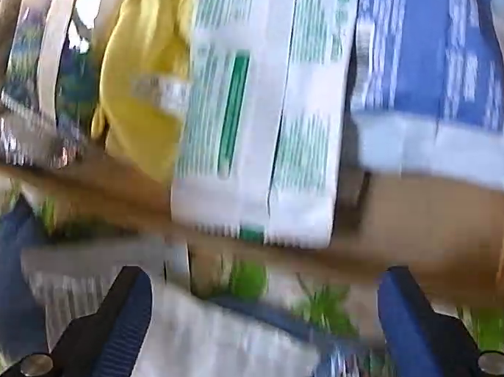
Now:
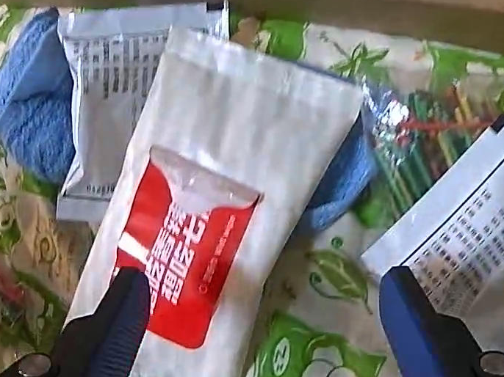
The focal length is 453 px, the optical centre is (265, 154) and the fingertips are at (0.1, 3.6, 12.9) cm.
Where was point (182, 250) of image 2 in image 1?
out of view
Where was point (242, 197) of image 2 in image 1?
out of view
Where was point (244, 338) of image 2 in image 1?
out of view
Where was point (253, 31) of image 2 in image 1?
[215, 257]
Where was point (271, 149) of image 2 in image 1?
out of view
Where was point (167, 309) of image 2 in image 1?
out of view
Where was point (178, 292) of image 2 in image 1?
out of view
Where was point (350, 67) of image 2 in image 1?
[310, 309]
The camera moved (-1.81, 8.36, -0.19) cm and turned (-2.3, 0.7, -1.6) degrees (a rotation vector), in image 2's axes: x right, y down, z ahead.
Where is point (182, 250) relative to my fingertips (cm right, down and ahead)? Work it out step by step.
Match in image 1: out of view, so can't triangulate
Estimated depth ≈ 14.4 cm
Right of the camera = (x − centre x) × depth / focal length = (182 − 265) × 14.4 / 453 = -2.6 cm
Down from the camera = (y − centre y) × depth / focal length = (250 − 154) × 14.4 / 453 = 3.1 cm
Offset = (right, down, depth) − fingertips = (-2.6, 3.1, 14.4) − (0.1, 3.6, 12.9) = (-2.7, -0.5, 1.5) cm
Between the fingers? no
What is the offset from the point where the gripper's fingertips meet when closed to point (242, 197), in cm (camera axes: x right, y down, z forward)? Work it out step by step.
Match in image 1: out of view, so can't triangulate
Estimated depth ≈ 14.1 cm
Right of the camera = (x − centre x) × depth / focal length = (242 − 265) × 14.1 / 453 = -0.7 cm
Down from the camera = (y − centre y) × depth / focal length = (197 − 154) × 14.1 / 453 = 1.3 cm
Offset = (right, down, depth) − fingertips = (-0.7, 1.3, 14.1) − (0.1, 3.6, 12.9) = (-0.8, -2.3, 1.2) cm
Between the fingers? no
